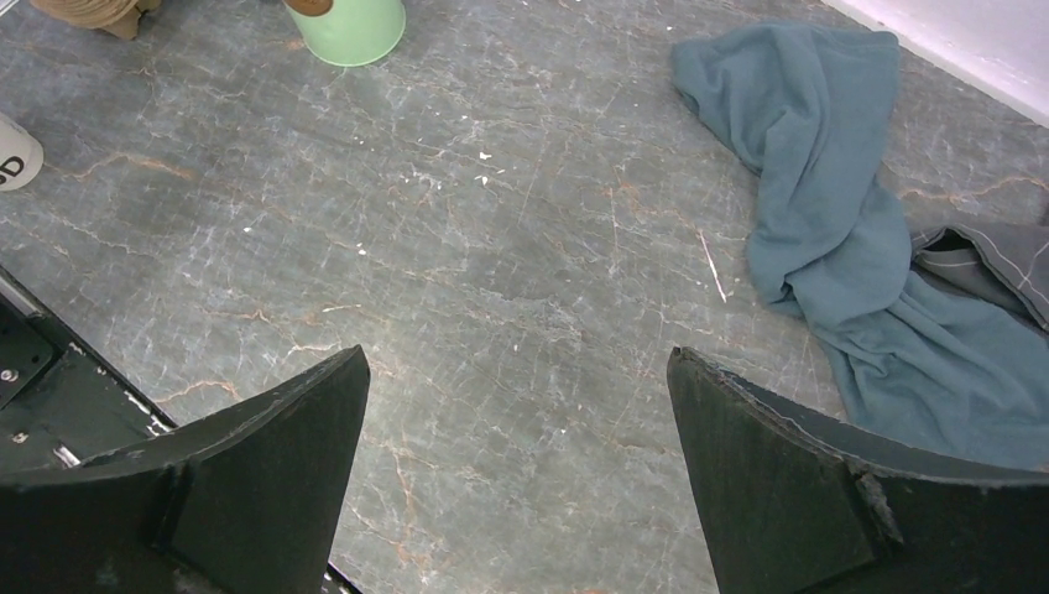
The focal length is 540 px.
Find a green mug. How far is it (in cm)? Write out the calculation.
Location: (351, 30)
Edges: (301, 33), (402, 33)
Span in pixels = 402 - 301 = 101 px
Actual span: about 9.4 cm
Distance = focal length * actual span / span in pixels = 540 * 9.4 / 101 = 50.3 cm
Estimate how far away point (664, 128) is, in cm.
50.9
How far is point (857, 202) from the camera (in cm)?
42.5
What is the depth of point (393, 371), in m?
0.45
